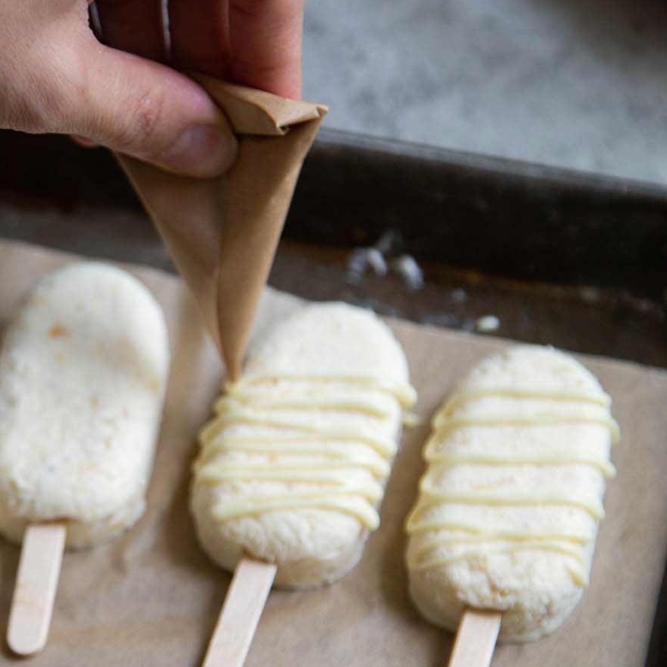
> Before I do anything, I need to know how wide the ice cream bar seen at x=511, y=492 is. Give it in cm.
approximately 4.2 centimetres
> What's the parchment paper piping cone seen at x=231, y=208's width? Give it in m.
approximately 0.036 metres
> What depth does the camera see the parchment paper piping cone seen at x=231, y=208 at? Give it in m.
approximately 0.485 metres
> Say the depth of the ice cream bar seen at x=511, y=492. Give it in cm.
approximately 48.2 centimetres
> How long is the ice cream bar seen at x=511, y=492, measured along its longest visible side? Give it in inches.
approximately 2.5 inches
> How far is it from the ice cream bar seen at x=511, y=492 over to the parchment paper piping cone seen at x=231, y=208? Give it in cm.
approximately 9.2 centimetres
